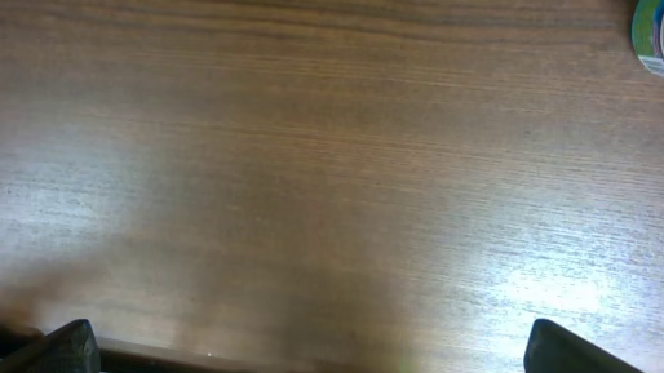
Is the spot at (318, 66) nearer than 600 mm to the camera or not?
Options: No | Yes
Yes
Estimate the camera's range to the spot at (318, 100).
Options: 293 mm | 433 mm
293 mm
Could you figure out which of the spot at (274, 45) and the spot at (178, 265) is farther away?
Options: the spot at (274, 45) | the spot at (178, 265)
the spot at (178, 265)
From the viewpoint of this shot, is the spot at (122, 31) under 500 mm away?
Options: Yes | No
Yes
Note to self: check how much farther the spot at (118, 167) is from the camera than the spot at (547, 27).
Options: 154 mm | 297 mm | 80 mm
80 mm
